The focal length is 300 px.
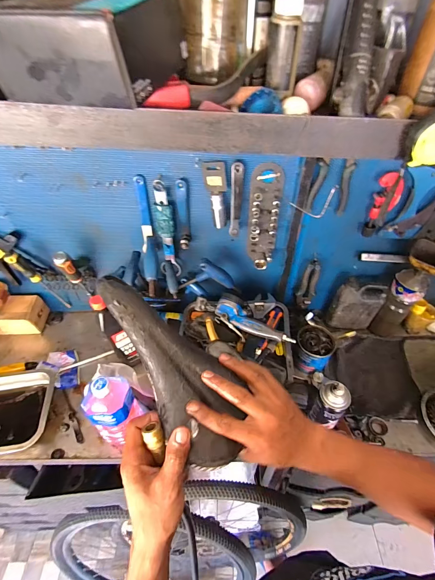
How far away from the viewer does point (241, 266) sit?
80.7 centimetres

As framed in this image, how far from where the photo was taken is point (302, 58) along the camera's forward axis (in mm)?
430

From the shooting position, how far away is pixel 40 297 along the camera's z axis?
89.4cm

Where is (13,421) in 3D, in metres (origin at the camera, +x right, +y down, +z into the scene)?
(-0.467, 0.305, 0.719)

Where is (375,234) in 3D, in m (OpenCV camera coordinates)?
(0.393, -0.137, 0.715)

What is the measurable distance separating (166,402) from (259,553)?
1.16 meters

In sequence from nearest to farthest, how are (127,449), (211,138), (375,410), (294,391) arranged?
(127,449) < (211,138) < (294,391) < (375,410)

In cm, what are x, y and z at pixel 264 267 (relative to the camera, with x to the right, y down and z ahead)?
(12.5, -5.8, 77.0)

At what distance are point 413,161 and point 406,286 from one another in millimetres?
465

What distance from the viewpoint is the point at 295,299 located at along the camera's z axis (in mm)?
882

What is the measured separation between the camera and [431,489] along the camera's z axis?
340 mm

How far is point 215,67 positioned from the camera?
418mm

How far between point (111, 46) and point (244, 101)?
18.5cm

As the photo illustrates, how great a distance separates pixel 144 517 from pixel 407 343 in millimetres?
854

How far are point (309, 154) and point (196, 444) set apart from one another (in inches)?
15.21

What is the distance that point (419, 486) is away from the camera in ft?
1.13

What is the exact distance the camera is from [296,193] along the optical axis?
2.139ft

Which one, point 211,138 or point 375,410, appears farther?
point 375,410

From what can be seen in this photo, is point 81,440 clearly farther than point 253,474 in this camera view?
No

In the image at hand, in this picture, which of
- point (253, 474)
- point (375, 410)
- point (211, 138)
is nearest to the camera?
point (211, 138)

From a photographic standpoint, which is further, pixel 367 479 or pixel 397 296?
pixel 397 296

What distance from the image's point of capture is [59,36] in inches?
11.64

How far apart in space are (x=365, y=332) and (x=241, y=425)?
0.70 meters
